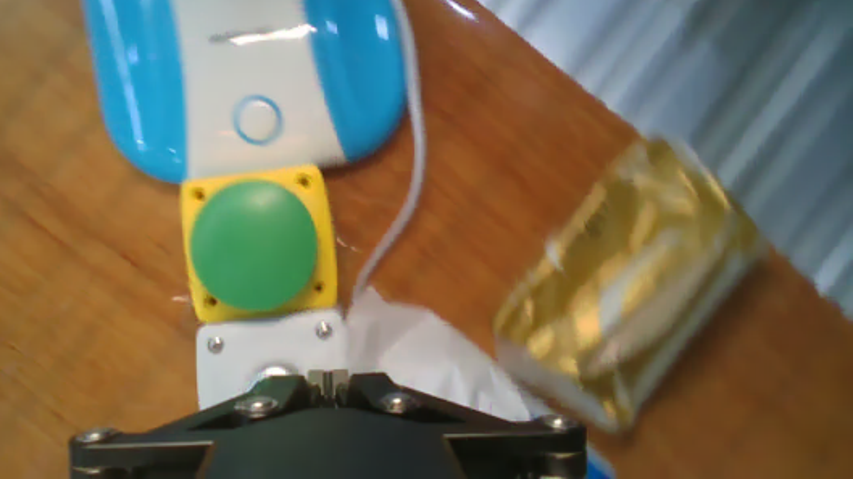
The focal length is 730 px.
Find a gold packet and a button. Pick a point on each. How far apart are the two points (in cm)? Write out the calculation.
Gold packet: pixel (628, 286), depth ≈ 37.9 cm
Button: pixel (252, 244), depth ≈ 34.0 cm
Difference in the image plane ≈ 19.2 cm
Depth difference = 37.9 - 34.0 = 3.9 cm
Total distance = √(difference in the image plane² + depth difference²) = √(19.2² + 3.9²) = 19.6 cm
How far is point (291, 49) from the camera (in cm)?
39.7
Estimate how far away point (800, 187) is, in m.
0.430
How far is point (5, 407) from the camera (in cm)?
42.0
